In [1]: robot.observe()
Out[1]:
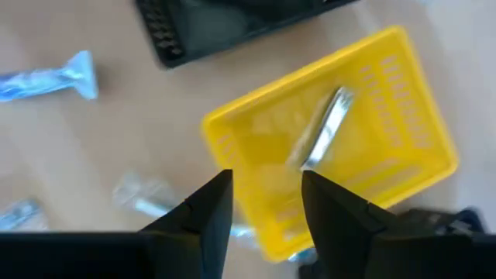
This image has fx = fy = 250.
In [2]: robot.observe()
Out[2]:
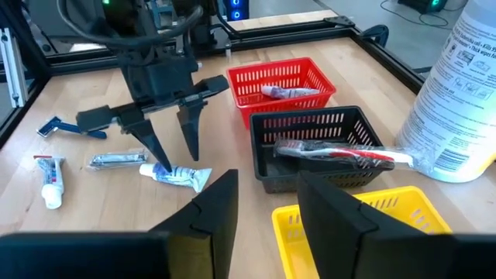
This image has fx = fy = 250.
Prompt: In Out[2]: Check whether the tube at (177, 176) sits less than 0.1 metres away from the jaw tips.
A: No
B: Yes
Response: A

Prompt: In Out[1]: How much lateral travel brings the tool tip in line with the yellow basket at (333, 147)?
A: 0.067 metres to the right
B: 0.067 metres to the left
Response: A

